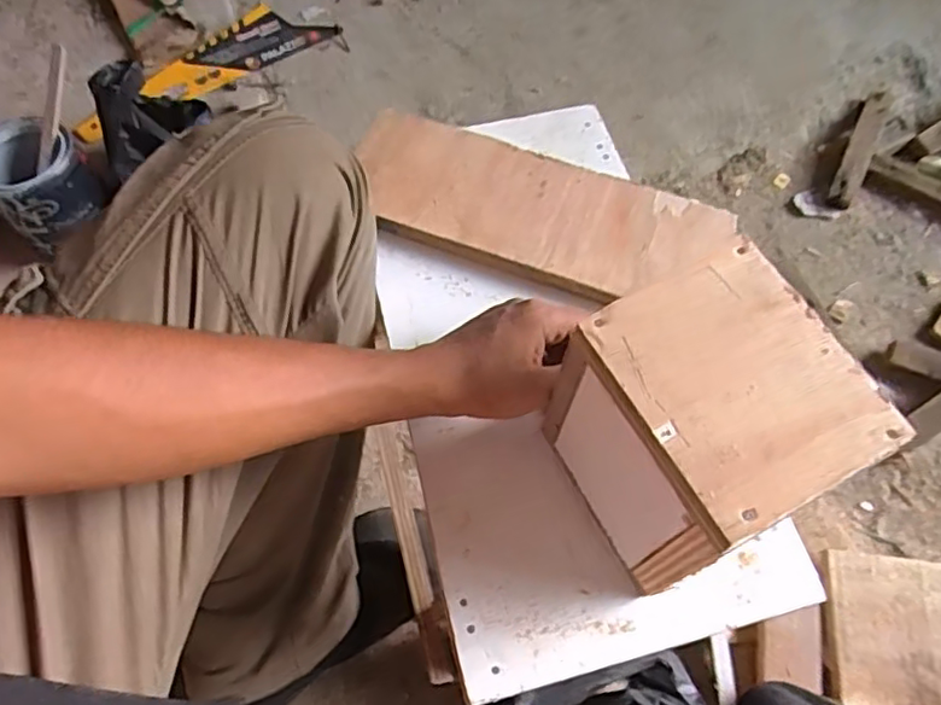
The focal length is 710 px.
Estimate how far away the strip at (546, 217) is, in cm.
53.8
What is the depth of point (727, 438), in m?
0.336
